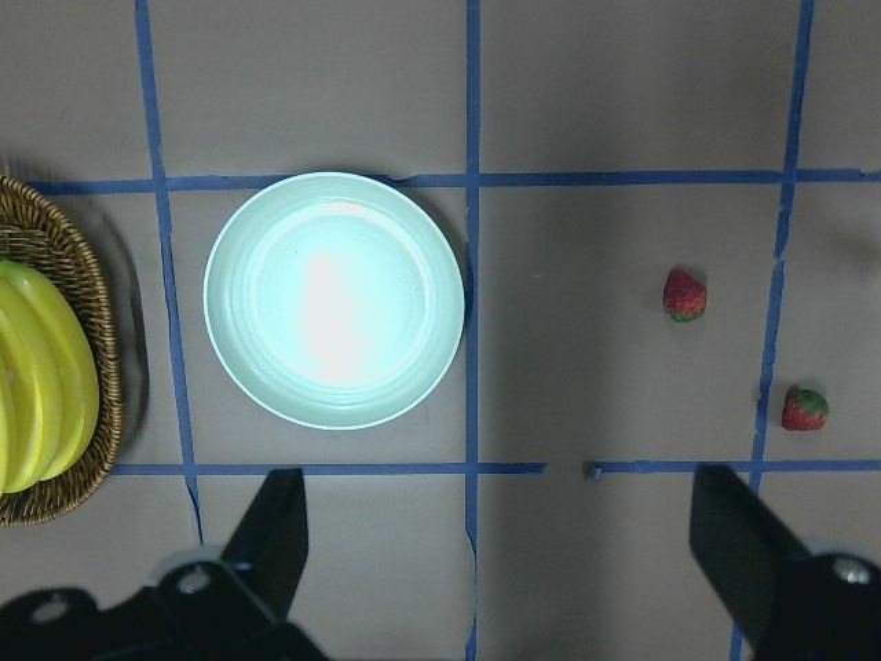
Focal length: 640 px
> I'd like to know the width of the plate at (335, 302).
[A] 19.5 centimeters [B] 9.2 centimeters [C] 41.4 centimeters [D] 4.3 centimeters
A
